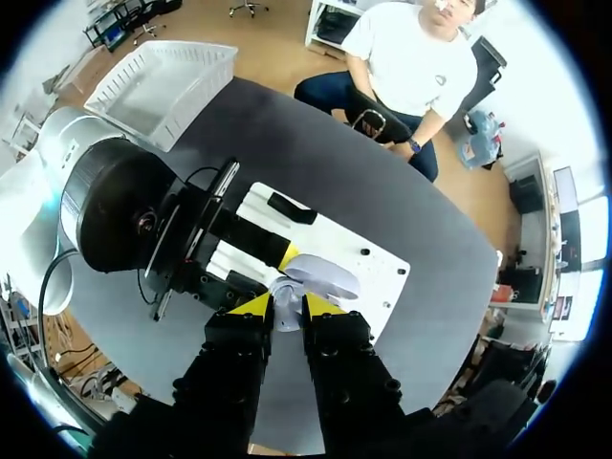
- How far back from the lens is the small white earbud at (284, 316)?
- Somewhere near 10.4 centimetres.
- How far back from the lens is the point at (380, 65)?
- Somewhere near 48.9 centimetres.
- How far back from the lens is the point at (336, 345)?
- Somewhere near 6.8 centimetres.
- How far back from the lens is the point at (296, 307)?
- Somewhere near 10.7 centimetres.
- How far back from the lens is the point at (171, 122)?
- Somewhere near 25.6 centimetres.
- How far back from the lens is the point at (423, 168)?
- Somewhere near 67.8 centimetres.
